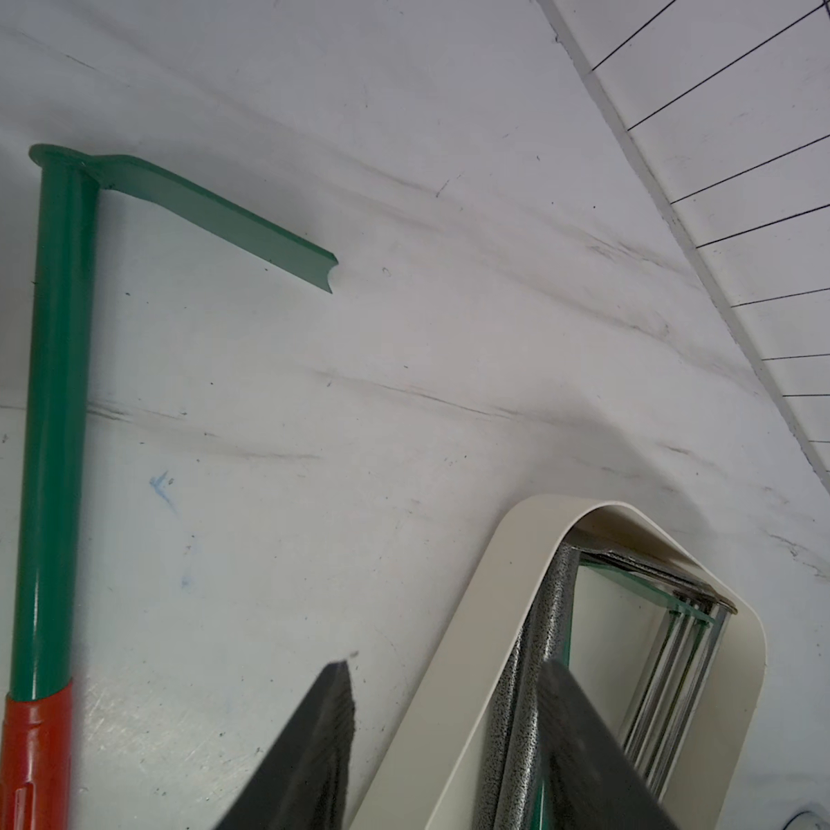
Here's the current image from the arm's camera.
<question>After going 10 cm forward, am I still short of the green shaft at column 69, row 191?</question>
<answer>yep</answer>
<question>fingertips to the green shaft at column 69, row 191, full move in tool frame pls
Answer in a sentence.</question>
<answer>Measured from the fingertips in the end effector's frame, the green shaft at column 69, row 191 lies 15.8 cm to the left, 7.8 cm up and 16.4 cm forward.</answer>
